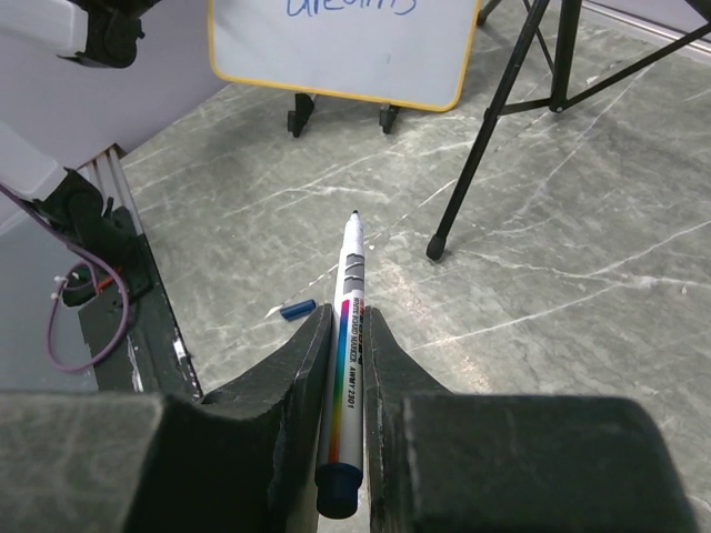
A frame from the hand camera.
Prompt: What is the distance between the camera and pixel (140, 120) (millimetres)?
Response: 825 mm.

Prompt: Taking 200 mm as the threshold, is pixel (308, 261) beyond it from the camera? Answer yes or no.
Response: Yes.

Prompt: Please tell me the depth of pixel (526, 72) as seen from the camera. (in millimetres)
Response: 597 mm.

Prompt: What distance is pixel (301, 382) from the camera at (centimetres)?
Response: 8.7 cm.

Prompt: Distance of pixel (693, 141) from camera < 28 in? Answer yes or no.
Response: Yes.

